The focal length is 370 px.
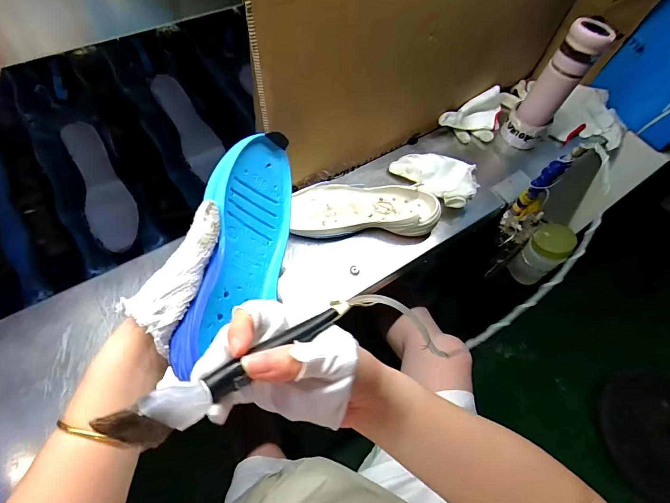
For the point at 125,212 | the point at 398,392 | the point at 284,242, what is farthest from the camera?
the point at 125,212

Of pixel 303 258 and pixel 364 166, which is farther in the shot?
pixel 364 166

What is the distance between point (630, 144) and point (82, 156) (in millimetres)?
1170

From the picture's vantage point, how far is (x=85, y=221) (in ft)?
2.036

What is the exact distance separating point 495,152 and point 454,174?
186 millimetres

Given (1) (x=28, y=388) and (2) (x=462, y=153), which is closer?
(1) (x=28, y=388)

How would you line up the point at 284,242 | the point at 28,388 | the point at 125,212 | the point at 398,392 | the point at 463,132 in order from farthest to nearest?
the point at 463,132 → the point at 125,212 → the point at 28,388 → the point at 284,242 → the point at 398,392

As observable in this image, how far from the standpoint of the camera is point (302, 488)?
0.425m

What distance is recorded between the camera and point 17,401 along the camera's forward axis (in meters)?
0.479

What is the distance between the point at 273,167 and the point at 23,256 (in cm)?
51.4

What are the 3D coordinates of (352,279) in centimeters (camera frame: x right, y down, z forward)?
(2.9, 4.6, 60.6)

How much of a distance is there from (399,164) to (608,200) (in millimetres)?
647

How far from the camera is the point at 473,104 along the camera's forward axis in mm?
775

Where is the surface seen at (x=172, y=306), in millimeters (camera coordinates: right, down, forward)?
(-131, 44, 299)

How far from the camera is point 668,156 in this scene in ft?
2.706

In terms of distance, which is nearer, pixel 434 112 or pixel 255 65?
pixel 255 65

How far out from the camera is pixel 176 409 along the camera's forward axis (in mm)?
199

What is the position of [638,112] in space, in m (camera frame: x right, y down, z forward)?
(0.714, -0.328, 0.870)

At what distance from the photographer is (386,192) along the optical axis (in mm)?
670

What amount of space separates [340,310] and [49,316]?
1.583 ft

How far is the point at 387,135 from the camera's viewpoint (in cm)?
72.6

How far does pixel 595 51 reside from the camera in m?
0.634

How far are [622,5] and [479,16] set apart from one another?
317 mm
